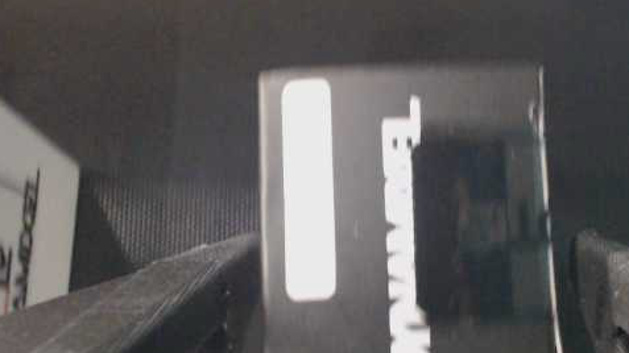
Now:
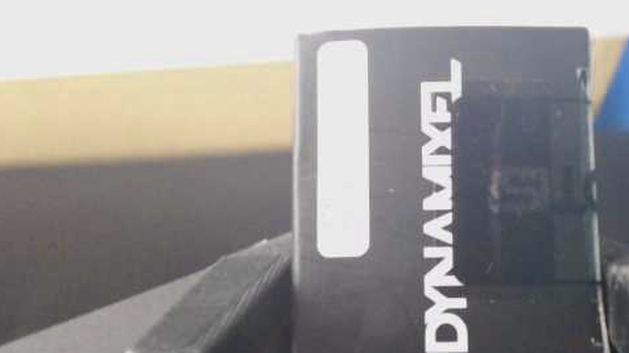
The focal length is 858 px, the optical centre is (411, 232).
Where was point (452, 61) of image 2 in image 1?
moved
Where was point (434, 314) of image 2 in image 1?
moved
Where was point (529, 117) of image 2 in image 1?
moved
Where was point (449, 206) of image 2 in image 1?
moved
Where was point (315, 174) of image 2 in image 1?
moved
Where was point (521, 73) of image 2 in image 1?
moved
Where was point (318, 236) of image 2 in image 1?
moved
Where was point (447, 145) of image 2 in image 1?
moved
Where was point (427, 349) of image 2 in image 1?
moved
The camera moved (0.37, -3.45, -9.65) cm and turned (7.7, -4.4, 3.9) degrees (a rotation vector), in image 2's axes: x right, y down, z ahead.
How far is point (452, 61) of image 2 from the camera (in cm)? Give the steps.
Same point in image 1: it moved, so can't triangulate
Estimated depth ≈ 13.5 cm
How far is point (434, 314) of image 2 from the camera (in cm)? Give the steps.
Same point in image 1: it moved, so can't triangulate
Estimated depth ≈ 12.7 cm
